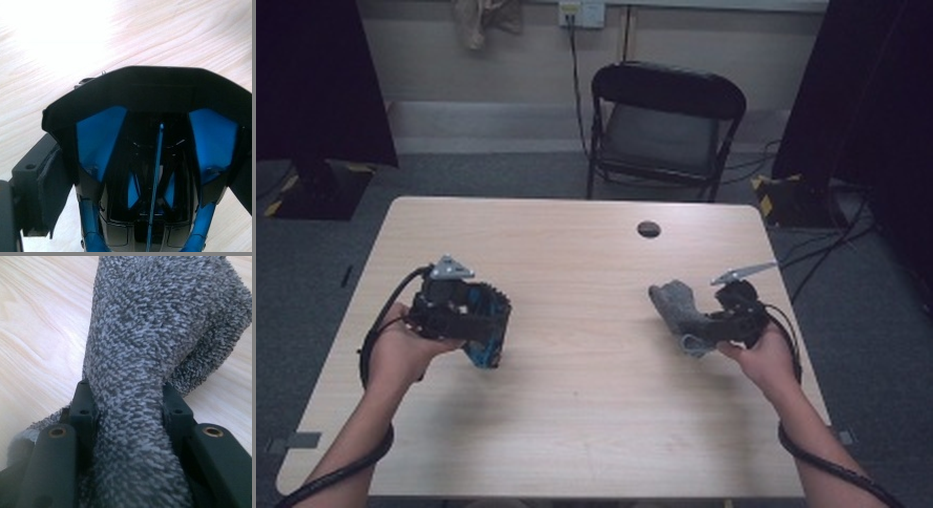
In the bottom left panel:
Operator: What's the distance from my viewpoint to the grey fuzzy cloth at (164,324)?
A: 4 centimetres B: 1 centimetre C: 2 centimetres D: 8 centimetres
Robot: D
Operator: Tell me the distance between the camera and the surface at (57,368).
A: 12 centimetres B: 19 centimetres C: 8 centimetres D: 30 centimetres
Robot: B
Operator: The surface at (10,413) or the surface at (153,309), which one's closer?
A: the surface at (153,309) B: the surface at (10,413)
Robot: A
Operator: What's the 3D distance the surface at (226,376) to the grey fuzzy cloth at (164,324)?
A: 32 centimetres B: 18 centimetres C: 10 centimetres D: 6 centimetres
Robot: C
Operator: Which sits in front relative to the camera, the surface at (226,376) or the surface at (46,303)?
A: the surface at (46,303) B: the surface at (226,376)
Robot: B
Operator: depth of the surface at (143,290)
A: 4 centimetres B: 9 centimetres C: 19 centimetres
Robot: B
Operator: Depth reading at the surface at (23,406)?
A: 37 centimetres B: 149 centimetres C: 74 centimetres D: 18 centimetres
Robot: D
